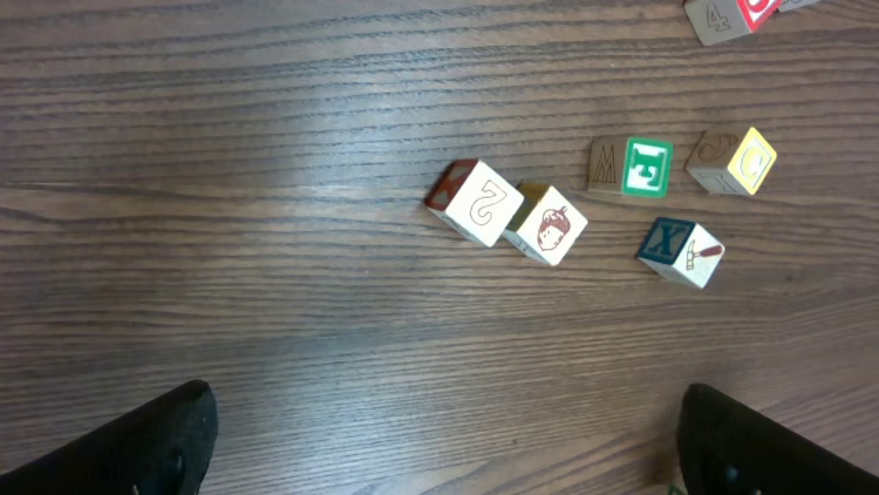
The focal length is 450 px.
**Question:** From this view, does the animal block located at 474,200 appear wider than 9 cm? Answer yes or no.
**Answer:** no

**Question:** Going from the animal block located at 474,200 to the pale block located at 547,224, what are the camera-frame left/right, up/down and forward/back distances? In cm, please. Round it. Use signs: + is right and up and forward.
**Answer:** [+4, -1, +2]

